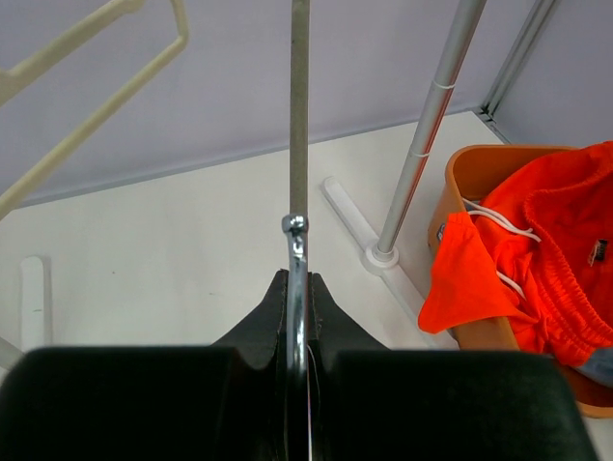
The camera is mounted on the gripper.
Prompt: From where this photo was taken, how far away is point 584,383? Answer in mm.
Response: Approx. 452mm

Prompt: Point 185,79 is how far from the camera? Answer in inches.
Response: Approx. 24.3in

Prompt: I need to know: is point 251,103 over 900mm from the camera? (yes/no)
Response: No

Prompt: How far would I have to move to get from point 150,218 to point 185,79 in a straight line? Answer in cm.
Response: Approx. 24.4cm

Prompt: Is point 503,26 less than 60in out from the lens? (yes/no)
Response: Yes

